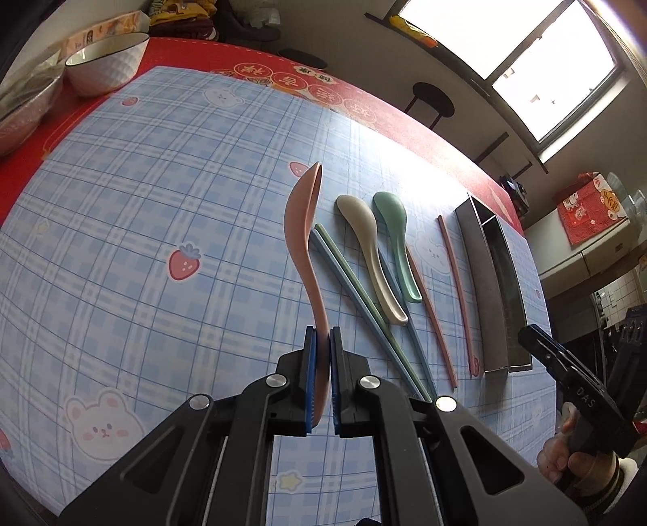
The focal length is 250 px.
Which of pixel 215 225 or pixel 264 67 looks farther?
pixel 264 67

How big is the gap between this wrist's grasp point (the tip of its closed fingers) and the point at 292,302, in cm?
6.4

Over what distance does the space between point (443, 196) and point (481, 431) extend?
0.408 m

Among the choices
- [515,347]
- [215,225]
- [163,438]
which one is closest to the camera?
[163,438]

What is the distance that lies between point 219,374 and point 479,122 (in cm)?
160.4

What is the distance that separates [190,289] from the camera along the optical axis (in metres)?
0.161

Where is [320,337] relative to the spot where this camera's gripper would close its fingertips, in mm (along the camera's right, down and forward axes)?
(0, -3, -17)

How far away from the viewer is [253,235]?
0.200 m

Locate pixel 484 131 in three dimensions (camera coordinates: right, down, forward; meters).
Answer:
(0.962, -0.814, 1.076)

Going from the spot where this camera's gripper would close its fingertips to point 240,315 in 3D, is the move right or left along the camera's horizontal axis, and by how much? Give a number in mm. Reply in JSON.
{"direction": "left", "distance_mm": 57}

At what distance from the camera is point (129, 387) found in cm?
11.3

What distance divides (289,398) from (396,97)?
138.7 centimetres

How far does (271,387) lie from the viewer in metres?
0.074

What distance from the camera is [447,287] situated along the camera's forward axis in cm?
27.8

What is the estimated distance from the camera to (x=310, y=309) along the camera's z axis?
0.193 m

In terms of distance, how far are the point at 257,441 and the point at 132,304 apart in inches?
5.76

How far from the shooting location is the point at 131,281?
142 millimetres

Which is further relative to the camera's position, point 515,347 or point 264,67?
point 264,67

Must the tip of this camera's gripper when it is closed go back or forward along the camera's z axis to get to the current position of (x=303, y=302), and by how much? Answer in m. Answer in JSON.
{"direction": "forward", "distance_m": 0.063}

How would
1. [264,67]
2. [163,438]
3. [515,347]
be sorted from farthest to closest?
[264,67], [515,347], [163,438]

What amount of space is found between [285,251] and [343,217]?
78mm

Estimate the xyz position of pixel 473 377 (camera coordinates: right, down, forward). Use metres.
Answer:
(0.181, 0.130, 0.237)

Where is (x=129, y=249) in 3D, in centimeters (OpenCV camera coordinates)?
(-14.7, -1.5, 14.9)

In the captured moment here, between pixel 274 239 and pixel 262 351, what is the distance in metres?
0.093

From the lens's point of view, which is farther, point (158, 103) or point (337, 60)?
point (337, 60)

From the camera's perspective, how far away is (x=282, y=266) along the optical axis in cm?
19.9

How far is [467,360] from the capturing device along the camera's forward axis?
244 millimetres
